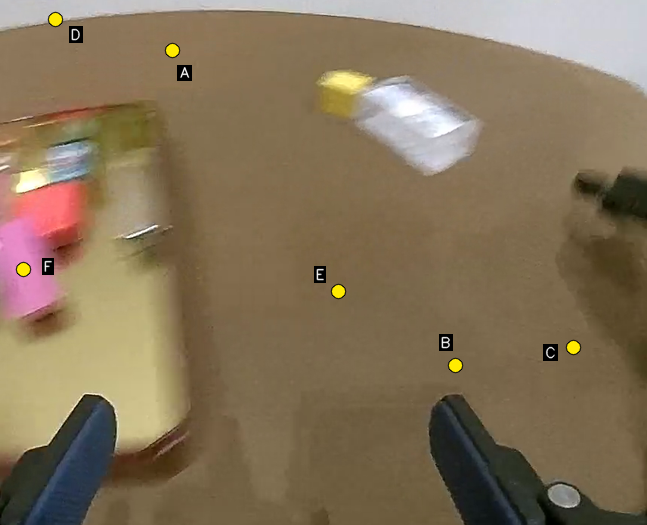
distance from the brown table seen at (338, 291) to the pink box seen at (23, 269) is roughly 17.3 centimeters
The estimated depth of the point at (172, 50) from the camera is 42.0 centimeters.
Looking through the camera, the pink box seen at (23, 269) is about 20.4 centimeters away.
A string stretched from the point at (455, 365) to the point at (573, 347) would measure 9.1 centimeters.
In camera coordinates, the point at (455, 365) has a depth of 24.5 centimeters.
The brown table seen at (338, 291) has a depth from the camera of 26.3 centimeters.
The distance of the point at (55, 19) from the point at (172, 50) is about 22.1 centimeters.
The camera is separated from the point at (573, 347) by 26.5 centimeters.
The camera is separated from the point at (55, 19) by 46.9 centimeters.
